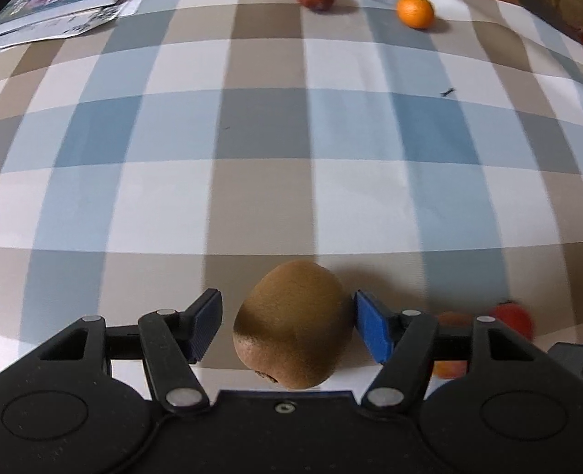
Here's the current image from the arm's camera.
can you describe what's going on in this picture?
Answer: a black gripper is holding a round reddish-brown fruit above a checked cloth. there's a bright orange fruit and a dark red one at the far edge, and a few more reddish items are partly hidden behind the gripper on the right.
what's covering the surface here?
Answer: a blue, grey-brown and white checked cloth
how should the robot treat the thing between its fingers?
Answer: hold the round fruit gently but firmly so it doesn't get bruised or slip out.
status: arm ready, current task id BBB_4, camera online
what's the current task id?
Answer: BBB_4
The reddish-brown fruit at (x=451, y=369) or the point at (x=293, y=323): which one is farther away from the camera?
Answer: reddish-brown fruit
